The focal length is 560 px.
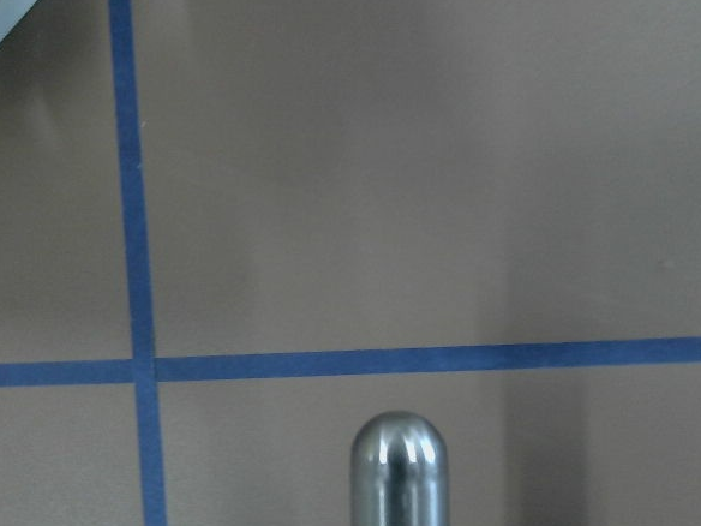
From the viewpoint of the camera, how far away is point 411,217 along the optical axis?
0.22 m

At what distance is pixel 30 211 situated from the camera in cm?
23.7

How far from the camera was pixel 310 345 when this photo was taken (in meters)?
0.22

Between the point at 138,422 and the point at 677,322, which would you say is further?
the point at 138,422

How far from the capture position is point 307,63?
0.740 feet

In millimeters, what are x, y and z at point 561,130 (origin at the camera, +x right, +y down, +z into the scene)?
(81, -51, 215)

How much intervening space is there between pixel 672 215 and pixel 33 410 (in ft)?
0.89

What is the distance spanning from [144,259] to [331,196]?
8.2 cm

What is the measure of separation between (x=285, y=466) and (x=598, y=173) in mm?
169

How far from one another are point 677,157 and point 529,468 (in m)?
0.13

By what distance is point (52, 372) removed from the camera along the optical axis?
235 millimetres

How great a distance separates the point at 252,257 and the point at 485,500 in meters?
0.13

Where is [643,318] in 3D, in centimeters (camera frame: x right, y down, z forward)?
(11.2, 2.1, 21.1)

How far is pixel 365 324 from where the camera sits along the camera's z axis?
0.728 feet

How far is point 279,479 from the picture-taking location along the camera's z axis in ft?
0.74

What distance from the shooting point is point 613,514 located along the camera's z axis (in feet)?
0.69

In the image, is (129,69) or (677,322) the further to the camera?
(129,69)

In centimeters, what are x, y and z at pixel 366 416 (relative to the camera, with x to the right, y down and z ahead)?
(0.6, 6.1, 22.1)

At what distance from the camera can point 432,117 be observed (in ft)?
0.72

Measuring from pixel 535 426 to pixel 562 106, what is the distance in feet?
0.41
